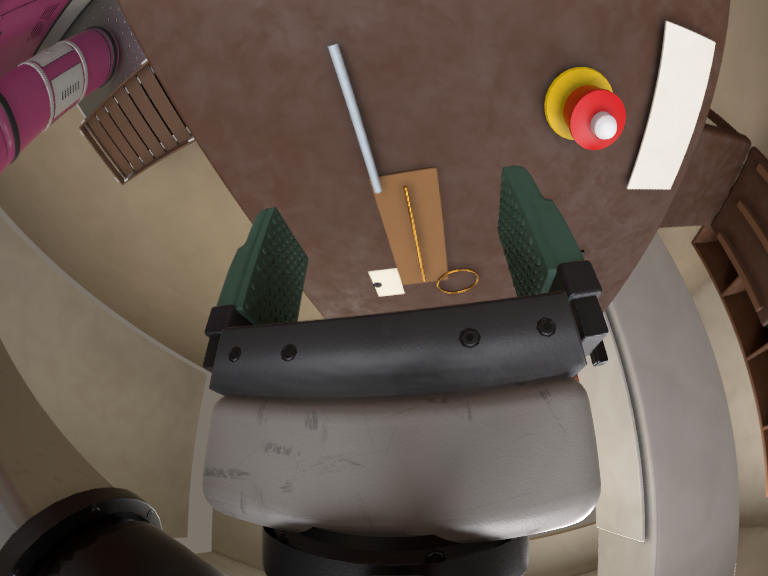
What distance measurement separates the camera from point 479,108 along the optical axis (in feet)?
1.05

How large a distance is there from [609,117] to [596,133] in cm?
2.7

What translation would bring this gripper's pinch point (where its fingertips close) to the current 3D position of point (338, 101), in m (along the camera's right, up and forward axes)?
(-0.060, 0.200, 0.190)

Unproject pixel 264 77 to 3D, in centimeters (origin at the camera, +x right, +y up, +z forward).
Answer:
(-14.6, 25.7, 28.1)

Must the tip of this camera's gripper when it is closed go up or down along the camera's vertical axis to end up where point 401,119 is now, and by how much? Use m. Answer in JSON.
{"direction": "up", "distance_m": 0.184}

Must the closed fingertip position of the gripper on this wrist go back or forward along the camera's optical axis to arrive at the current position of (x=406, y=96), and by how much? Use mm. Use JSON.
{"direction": "forward", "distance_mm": 185}

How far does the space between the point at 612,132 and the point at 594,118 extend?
2.7 cm

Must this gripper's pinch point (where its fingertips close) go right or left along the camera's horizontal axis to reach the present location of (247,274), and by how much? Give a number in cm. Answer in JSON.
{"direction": "left", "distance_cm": 5.3}

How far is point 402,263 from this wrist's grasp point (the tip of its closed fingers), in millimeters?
451

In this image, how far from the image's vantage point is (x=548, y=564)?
176.0 cm

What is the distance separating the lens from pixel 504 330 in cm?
6.1

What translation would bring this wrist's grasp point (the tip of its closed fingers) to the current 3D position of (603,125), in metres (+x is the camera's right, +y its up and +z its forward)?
(0.245, 0.153, 0.111)

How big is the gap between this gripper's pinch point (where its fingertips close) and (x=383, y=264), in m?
0.46

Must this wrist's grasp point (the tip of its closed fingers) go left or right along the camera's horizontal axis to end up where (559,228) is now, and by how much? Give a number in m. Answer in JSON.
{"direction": "right", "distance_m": 0.051}

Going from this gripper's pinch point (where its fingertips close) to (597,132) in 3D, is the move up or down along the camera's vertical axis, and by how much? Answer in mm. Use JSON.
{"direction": "up", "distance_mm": 149}

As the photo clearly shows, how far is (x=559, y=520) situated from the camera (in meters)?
0.04

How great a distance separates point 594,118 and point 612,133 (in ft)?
0.09

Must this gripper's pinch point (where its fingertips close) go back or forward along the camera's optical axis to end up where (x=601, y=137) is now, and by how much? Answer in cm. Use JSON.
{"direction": "forward", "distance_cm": 12.6}

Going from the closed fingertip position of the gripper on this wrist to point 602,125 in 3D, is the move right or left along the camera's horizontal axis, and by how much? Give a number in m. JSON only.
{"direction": "right", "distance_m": 0.244}

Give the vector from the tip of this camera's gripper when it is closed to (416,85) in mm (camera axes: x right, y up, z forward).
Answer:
(35, 211, 172)
